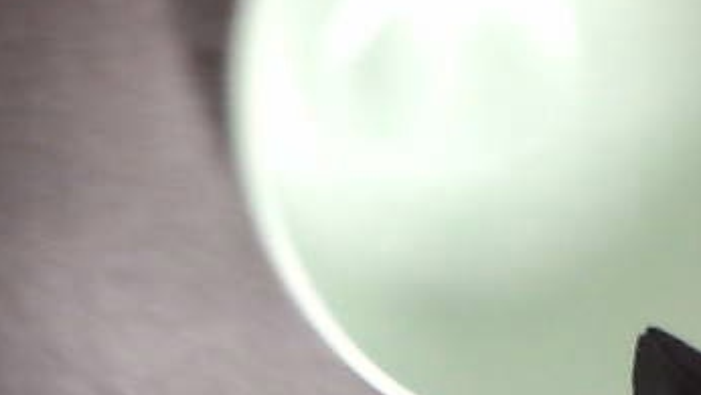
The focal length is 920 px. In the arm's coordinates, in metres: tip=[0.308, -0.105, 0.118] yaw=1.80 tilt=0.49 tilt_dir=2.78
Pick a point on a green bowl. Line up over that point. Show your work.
Green bowl: at (527, 98)
Spot straight below the gripper: (183, 283)
Error right in the picture ≈ 0.089 m
Error up in the picture ≈ 0.046 m
Picture right, in the arm's axes = (cos(yaw), sin(yaw)) = (cos(1.80), sin(1.80)) = (-0.227, 0.974)
Picture up, in the arm's axes = (-sin(yaw), cos(yaw)) = (-0.974, -0.227)
Move = error right × picture right + error up × picture up = 0.089 × (-0.227, 0.974) + 0.046 × (-0.974, -0.227) = (-0.065, 0.076) m
Target = tip + move = (0.308, -0.105) + (-0.065, 0.076) = (0.243, -0.029) m
Distance to move = √((-0.065)² + 0.076²) = 0.100 m
Lined up before the move (within 0.02 m)? 0.100 ≥ 0.02, so no
